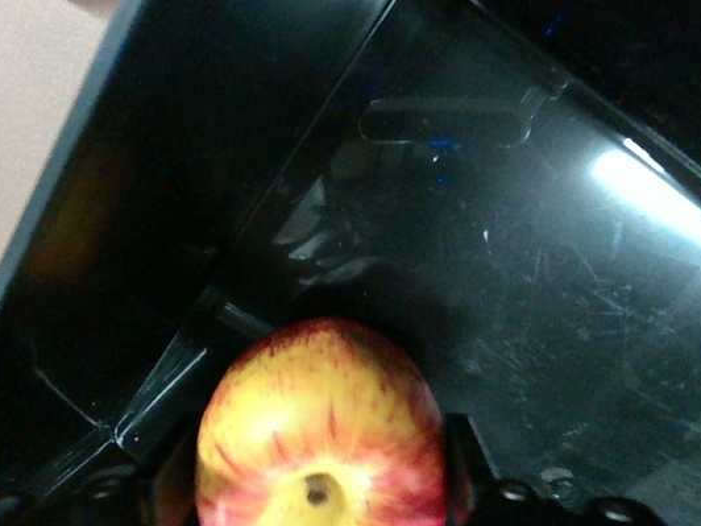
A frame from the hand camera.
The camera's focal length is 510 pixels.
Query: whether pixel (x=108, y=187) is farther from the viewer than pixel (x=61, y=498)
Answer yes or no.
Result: No.
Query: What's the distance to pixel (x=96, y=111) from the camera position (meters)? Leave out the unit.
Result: 0.074
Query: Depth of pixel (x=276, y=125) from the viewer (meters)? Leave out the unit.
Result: 0.143
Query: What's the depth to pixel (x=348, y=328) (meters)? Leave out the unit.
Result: 0.147
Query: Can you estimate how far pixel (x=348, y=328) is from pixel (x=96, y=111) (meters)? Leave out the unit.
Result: 0.091
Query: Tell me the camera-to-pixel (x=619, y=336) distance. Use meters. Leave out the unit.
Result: 0.164
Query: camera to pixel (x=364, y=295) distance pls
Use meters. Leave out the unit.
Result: 0.176
